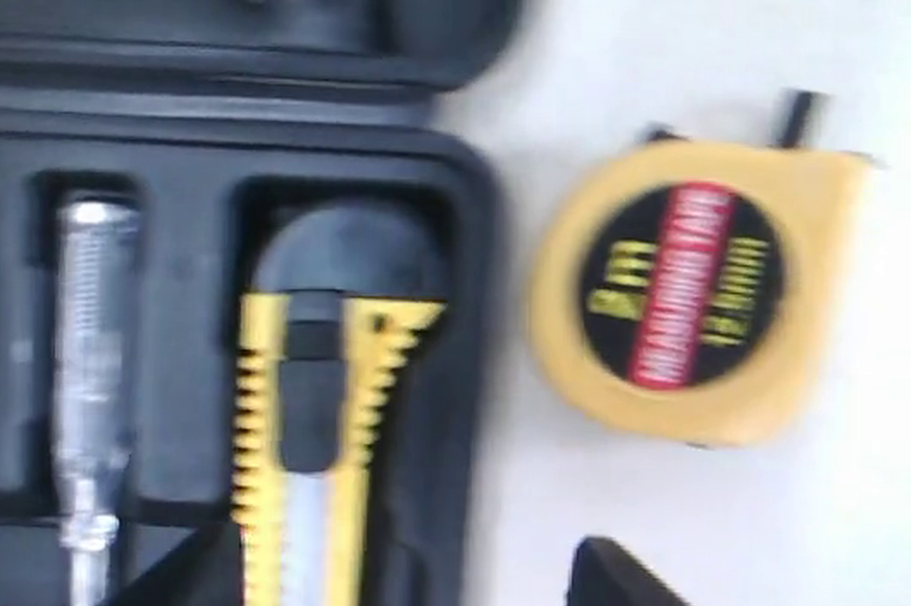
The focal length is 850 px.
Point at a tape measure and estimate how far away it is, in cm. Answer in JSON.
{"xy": [687, 274], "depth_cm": 16.2}
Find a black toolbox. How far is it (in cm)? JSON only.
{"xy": [240, 112], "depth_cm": 15.8}
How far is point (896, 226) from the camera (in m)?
0.18
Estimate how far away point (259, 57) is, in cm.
15.4
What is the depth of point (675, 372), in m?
0.17
